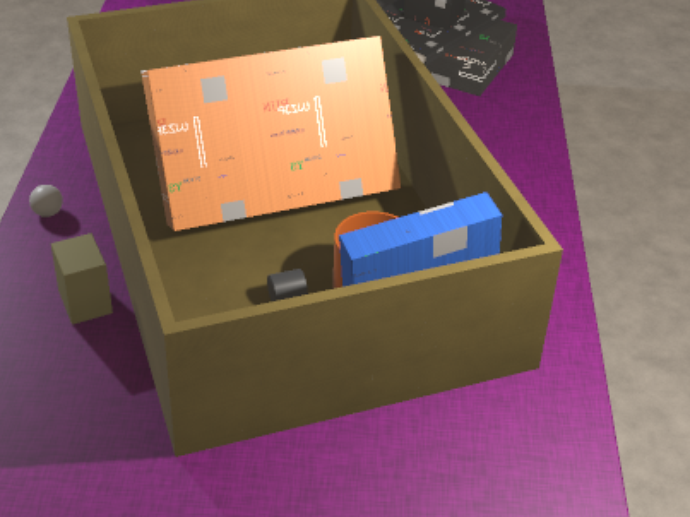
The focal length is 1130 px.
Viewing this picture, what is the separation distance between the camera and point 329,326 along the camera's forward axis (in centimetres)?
107.5

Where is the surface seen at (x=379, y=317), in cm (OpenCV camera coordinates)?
(3.3, 5.7, 109.1)

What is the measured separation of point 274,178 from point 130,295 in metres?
0.225

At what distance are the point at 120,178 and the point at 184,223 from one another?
6.56 inches

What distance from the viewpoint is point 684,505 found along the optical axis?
198.7 centimetres

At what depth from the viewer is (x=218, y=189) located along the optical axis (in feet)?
4.398

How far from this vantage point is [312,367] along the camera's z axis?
3.625ft

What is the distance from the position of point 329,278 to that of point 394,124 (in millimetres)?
268

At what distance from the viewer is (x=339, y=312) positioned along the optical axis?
1.068 metres

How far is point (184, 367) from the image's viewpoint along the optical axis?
3.429ft

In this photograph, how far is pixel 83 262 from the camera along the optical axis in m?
1.222

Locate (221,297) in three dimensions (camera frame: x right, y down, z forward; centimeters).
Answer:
(-14.1, 4.4, 129.2)

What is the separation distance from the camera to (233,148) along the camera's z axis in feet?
4.391

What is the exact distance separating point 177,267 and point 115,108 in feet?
1.044

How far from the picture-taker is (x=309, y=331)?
107.0 centimetres

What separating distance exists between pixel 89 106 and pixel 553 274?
0.589 metres

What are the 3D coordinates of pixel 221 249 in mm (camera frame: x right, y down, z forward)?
(-148, -11, 1355)

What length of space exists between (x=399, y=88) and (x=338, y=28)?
187 millimetres
